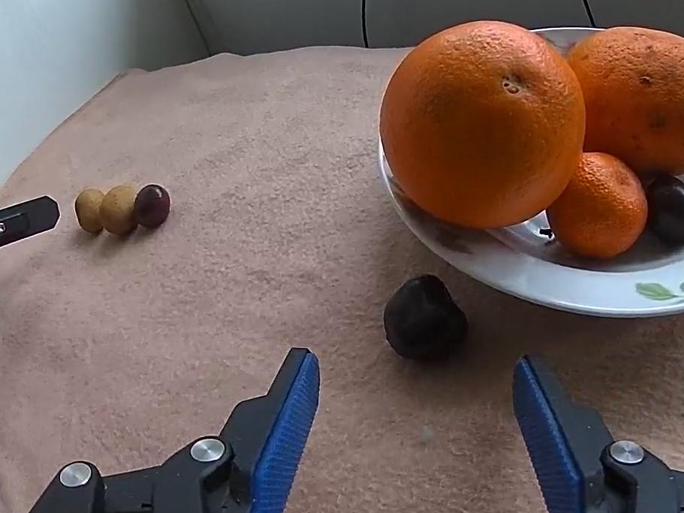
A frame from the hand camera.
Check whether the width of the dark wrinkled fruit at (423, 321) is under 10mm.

no

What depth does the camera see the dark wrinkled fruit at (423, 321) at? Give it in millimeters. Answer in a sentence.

From the lens, the dark wrinkled fruit at (423, 321) is about 142mm away.

